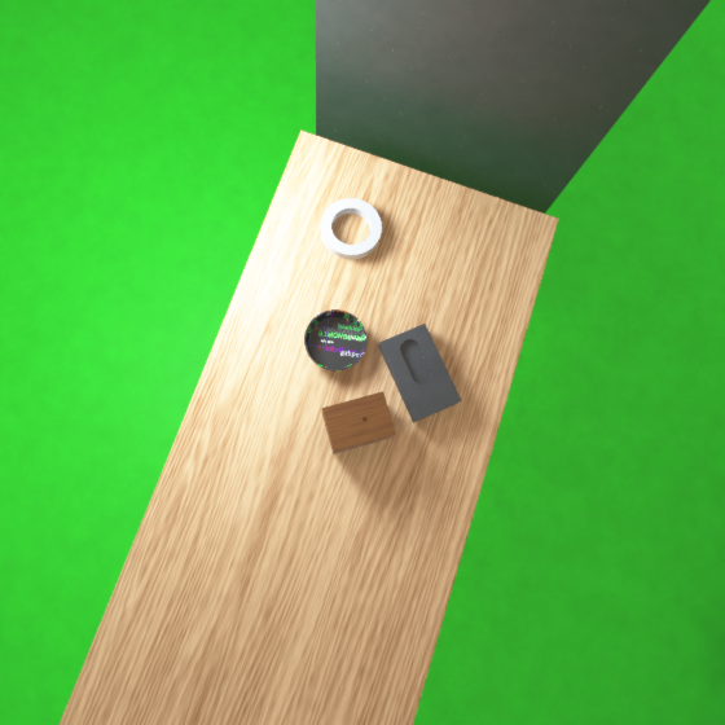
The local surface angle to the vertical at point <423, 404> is 90 degrees.
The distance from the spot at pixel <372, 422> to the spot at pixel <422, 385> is 0.123 m.
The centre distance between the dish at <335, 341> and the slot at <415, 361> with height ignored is 0.150 m.
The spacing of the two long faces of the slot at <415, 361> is 0.036 m.
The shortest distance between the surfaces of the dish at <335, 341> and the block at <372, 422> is 0.062 m.
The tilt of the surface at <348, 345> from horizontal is 0 degrees.
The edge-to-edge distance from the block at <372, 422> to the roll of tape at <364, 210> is 0.270 m.
